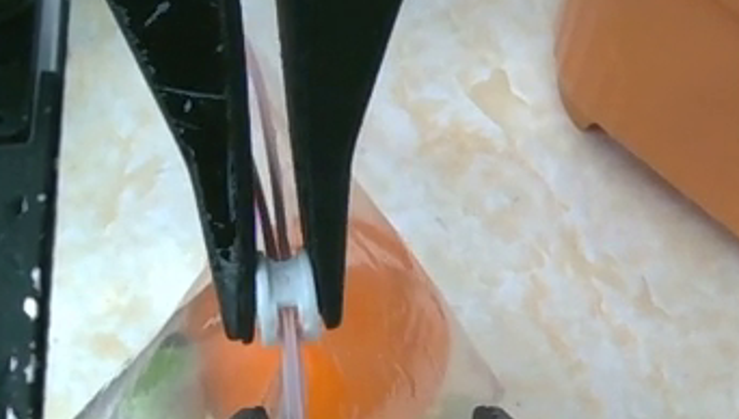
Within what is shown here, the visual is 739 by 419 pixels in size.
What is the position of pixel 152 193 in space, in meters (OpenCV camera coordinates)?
(-0.115, -0.008, 0.503)

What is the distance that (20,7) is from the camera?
0.545 m

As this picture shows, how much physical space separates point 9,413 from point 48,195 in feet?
0.395

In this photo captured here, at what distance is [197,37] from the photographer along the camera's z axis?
11.7 cm

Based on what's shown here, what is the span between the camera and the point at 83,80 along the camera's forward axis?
21.17 inches

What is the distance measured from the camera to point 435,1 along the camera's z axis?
1.910ft

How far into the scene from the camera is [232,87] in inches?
4.85

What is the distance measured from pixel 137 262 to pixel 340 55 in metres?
0.380

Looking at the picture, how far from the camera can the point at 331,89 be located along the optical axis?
0.126m

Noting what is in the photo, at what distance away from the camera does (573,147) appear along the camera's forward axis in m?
0.532

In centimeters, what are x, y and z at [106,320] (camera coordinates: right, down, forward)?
(-13.0, 5.6, 46.4)

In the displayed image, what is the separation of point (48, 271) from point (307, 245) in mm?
366

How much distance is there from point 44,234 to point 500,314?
0.238 m

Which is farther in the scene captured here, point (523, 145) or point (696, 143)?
point (523, 145)

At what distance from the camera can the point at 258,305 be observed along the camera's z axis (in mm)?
150

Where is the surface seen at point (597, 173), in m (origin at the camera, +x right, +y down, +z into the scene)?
(0.128, -0.019, 0.524)

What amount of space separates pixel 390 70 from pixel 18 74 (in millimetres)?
206

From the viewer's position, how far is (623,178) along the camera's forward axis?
0.523m

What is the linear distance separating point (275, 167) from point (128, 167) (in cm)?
38.5

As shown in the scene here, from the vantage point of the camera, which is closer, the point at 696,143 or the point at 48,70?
the point at 696,143
